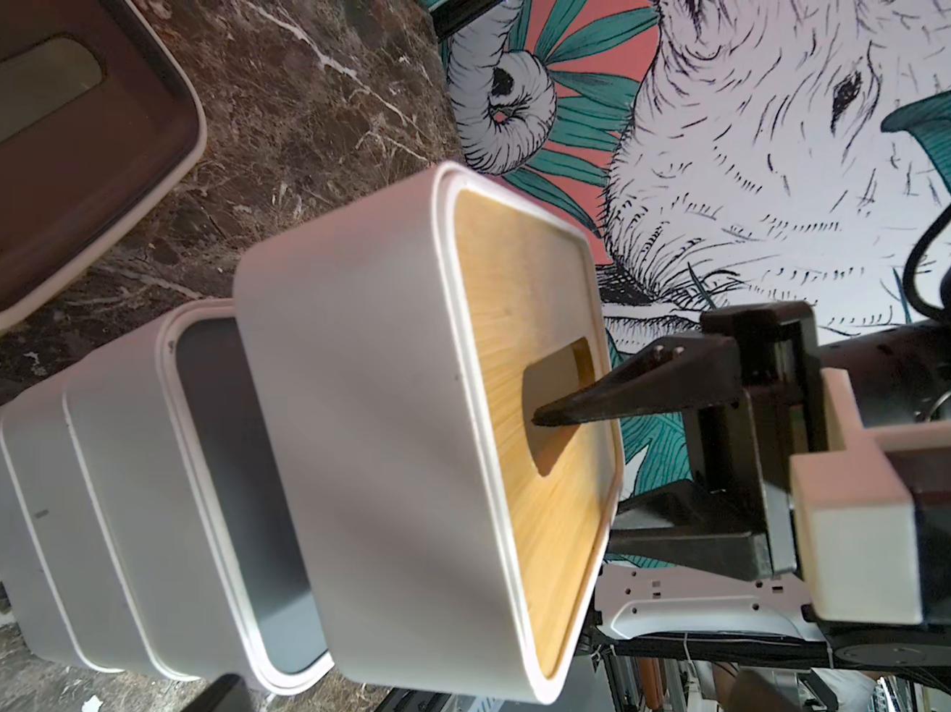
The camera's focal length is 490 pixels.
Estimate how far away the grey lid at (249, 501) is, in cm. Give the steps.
Real span ~ 10.8 cm
Edge pixels: (199, 320), (298, 673)
Span in pixels = sqrt((298 - 199)**2 + (673 - 320)**2) = 367 px
Distance = focal length * real span / span in pixels = 490 * 10.8 / 367 = 14.4 cm
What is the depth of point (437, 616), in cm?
11.1
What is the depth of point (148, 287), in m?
0.31
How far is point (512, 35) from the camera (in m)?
0.74
